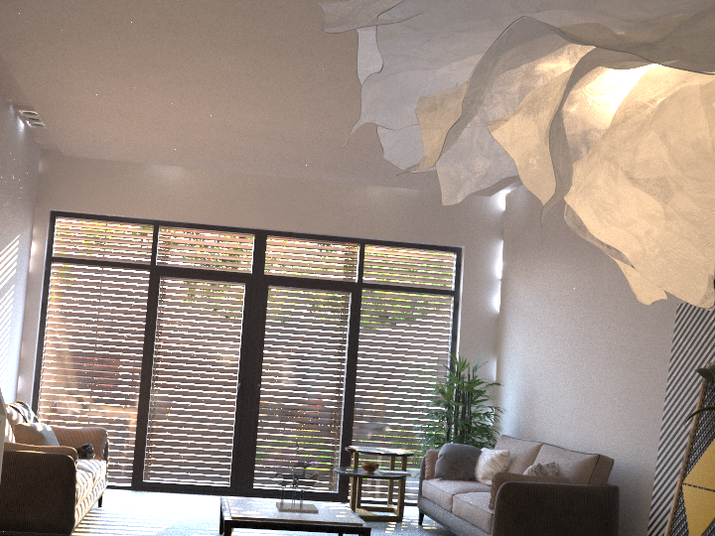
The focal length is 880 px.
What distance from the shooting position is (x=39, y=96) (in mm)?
7007

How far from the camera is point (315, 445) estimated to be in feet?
31.4

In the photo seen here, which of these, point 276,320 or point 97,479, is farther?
point 276,320

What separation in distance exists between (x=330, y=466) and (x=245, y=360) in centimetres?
149

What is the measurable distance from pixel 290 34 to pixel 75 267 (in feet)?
16.0

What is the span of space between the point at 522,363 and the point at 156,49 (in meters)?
5.07

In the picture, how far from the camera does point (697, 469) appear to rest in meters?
5.47

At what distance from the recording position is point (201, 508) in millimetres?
8250

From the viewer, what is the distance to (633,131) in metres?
1.15

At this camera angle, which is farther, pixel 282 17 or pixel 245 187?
pixel 245 187

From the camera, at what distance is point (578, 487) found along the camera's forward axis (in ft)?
21.0

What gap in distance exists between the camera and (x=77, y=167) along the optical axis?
9.30 metres

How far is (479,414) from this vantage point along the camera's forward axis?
9089 mm

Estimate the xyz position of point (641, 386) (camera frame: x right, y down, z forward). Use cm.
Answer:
(211, 89, 668)

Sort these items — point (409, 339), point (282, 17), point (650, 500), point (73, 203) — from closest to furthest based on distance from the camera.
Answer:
point (282, 17), point (650, 500), point (73, 203), point (409, 339)

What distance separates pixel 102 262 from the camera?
30.6ft

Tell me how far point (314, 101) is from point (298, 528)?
3.18 m

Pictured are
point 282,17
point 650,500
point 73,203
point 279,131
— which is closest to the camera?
point 282,17

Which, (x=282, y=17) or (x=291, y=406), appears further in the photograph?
(x=291, y=406)

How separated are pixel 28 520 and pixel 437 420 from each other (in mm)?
5203

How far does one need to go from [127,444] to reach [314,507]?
332 centimetres

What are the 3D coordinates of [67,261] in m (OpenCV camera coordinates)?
(-3.12, -0.07, 9.27)

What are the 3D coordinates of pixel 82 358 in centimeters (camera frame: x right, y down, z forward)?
(-295, 97, 924)
